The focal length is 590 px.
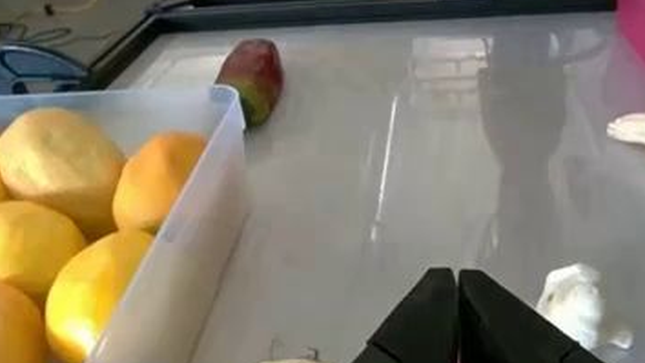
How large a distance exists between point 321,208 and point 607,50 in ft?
0.925

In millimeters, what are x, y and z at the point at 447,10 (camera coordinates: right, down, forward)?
(118, -161, 548)

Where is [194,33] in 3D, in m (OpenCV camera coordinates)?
(-0.123, -0.144, 0.605)

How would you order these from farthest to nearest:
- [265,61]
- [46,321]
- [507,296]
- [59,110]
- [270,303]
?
[265,61]
[59,110]
[270,303]
[46,321]
[507,296]

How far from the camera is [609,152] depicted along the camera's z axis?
337mm

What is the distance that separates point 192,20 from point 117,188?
33.4 cm

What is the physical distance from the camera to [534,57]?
456mm

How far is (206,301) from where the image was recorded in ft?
0.931

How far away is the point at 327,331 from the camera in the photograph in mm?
261

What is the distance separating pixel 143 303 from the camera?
0.219 meters

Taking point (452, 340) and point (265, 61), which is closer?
point (452, 340)

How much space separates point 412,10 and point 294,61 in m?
0.131

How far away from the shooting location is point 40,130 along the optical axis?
1.059 ft

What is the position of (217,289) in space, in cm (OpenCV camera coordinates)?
(-5.0, 5.3, 29.7)

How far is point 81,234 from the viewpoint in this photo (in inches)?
11.89

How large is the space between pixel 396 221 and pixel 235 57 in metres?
0.205

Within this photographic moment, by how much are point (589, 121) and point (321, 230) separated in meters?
0.192

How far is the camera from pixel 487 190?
32.6 centimetres

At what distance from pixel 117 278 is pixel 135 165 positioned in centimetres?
7.6

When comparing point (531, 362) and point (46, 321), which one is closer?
point (531, 362)

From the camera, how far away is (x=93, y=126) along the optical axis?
34.1cm

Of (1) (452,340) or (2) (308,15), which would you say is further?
(2) (308,15)

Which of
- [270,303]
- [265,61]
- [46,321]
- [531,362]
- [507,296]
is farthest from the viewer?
[265,61]
